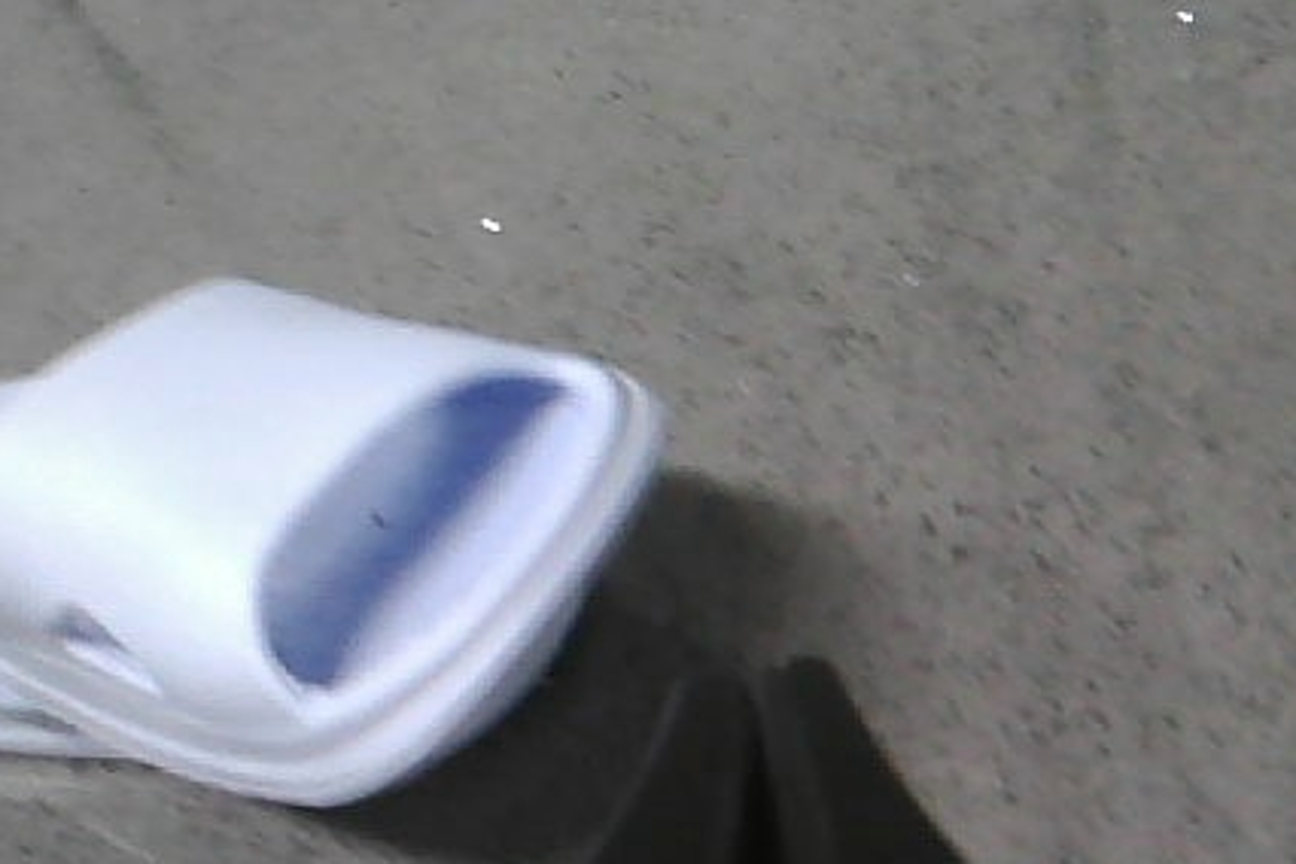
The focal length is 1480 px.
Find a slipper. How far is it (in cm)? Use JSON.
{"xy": [278, 536], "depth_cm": 24.5}
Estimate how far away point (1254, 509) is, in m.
0.303
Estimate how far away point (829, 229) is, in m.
0.407
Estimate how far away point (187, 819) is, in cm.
32.7
